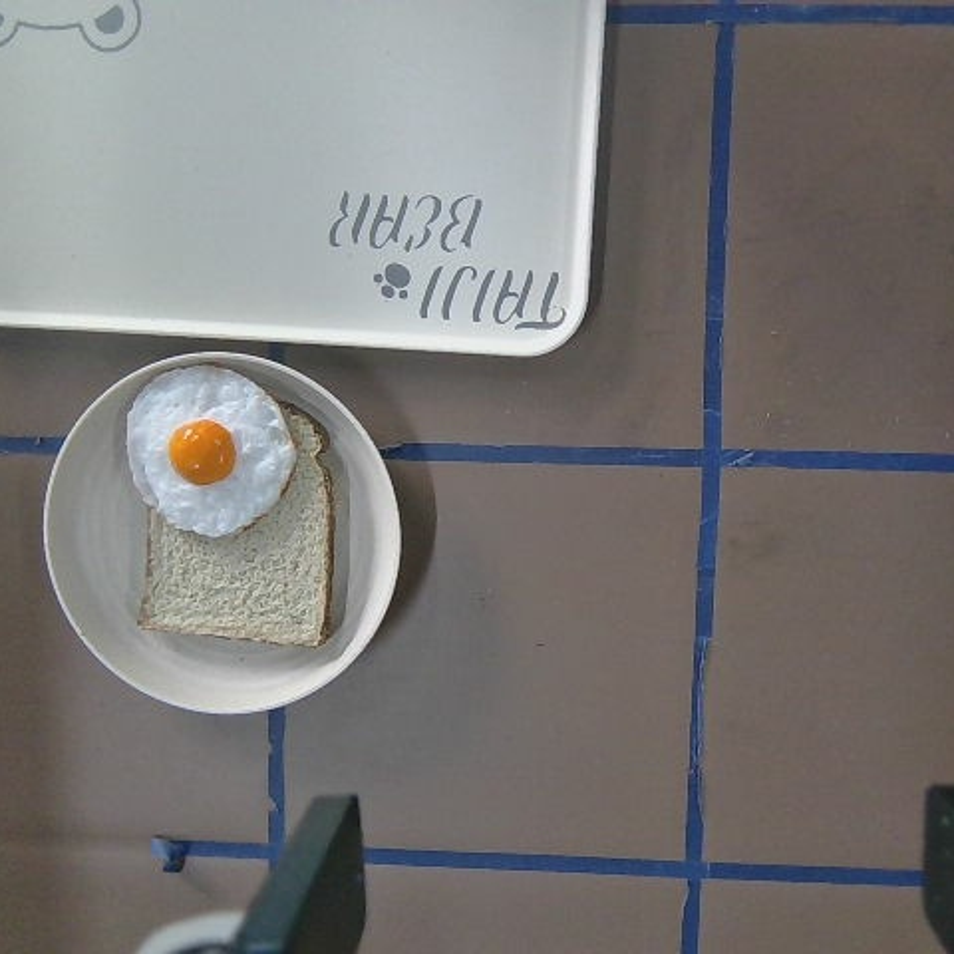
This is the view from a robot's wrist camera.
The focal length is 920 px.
If paint floods the photo upward from the bottom, does the bread at column 253, row 585 stay clear of it longer than the egg at column 209, row 438? Answer: no
Does a leftward nudge carry the bread at column 253, row 585 away from the centre or toward the centre of the image? Answer: away from the centre
Judged from the camera's view, is the sentence 'the egg at column 209, row 438 is not on the gripper's right' true or false? Answer: true
I want to add a text label beside the egg at column 209, row 438 on its side facing the gripper. Should it go to the left or right of the egg at column 209, row 438? Answer: right
